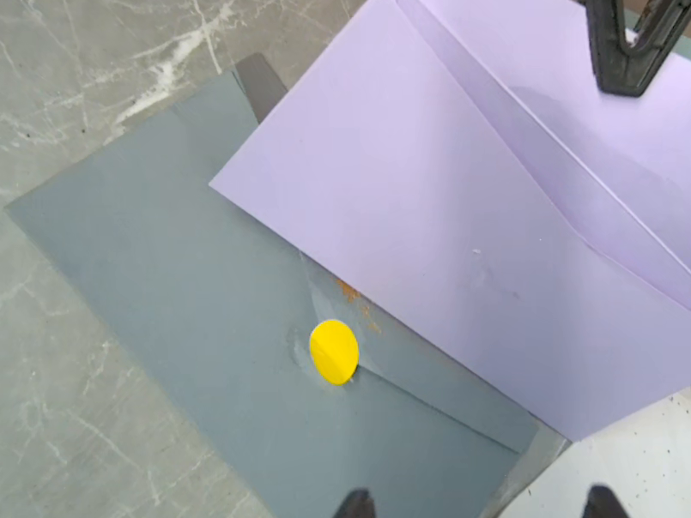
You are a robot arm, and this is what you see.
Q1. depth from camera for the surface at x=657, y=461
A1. 32.3cm or so.

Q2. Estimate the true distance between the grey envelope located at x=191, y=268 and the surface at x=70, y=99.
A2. Around 7.6cm, point to point.

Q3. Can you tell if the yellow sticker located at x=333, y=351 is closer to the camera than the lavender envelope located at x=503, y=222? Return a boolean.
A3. false

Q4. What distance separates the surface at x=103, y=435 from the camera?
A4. About 24.2cm.

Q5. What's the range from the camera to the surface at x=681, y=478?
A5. 32.7cm from the camera.

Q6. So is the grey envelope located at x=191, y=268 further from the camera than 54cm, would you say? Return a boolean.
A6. false

